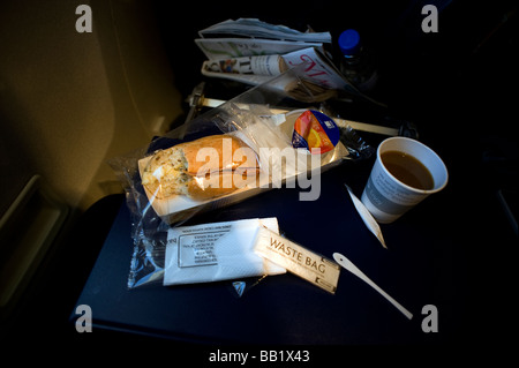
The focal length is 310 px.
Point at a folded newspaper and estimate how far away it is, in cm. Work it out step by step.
Pixel: (266, 53)
Edges: (195, 42), (358, 91)
Span in pixels = √((358 - 195)² + (91 - 42)²) = 170 px
Real span ≈ 23.3 cm
Depth = focal length · real span / span in pixels = 310 · 23.3 / 170 = 42.5 cm
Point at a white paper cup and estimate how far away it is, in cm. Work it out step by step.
Pixel: (396, 190)
Edges: (371, 213), (430, 149)
Span in pixels = √((430 - 371)² + (213 - 149)²) = 87 px
Real span ≈ 8.7 cm
Depth = focal length · real span / span in pixels = 310 · 8.7 / 87 = 31.0 cm
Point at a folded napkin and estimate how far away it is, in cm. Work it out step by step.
Pixel: (217, 252)
Edges: (165, 260), (278, 232)
Span in pixels = √((278 - 165)² + (260 - 232)²) = 116 px
Real span ≈ 12.0 cm
Depth = focal length · real span / span in pixels = 310 · 12.0 / 116 = 32.1 cm
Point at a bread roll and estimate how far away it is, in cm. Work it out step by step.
Pixel: (201, 169)
Edges: (142, 178), (256, 159)
Span in pixels = √((256 - 142)² + (178 - 159)²) = 116 px
Real span ≈ 12.6 cm
Depth = focal length · real span / span in pixels = 310 · 12.6 / 116 = 33.7 cm
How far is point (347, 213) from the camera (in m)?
0.362
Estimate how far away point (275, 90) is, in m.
0.425
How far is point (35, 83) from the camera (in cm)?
35.7
